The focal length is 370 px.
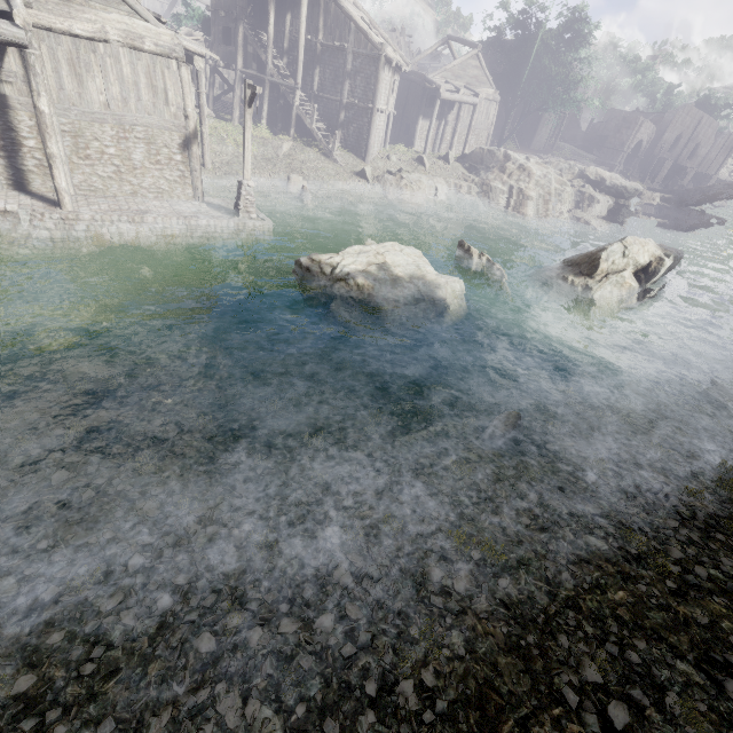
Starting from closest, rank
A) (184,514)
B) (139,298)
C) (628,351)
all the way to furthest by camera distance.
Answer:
(184,514), (139,298), (628,351)

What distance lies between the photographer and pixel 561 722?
403 cm

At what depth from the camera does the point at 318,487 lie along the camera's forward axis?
22.5 ft

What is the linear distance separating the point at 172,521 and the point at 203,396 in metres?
3.34

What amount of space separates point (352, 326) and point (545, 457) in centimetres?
705

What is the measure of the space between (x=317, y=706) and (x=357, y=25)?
33119mm

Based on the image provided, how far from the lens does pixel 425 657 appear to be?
14.9 ft

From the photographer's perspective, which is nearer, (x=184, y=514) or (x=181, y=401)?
(x=184, y=514)

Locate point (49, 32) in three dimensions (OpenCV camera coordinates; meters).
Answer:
(-10.53, -11.10, 12.19)

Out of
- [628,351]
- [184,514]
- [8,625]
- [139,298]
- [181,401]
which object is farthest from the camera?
[628,351]

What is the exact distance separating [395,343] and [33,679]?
1035 centimetres

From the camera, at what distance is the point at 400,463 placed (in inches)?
300

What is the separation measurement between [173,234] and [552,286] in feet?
54.6

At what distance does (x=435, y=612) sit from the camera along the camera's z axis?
5.03 meters

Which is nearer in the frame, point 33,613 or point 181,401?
point 33,613

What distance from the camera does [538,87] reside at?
3794cm

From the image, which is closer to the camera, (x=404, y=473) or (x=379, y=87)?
(x=404, y=473)

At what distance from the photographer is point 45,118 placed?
11.6 metres

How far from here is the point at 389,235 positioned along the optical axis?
2103 cm

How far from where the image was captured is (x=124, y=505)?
612 cm

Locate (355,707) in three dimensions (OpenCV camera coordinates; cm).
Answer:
(-12, 378, 407)

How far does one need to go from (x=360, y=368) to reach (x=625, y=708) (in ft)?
26.7

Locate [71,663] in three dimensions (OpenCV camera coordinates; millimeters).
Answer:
(-3401, 3427, 4227)
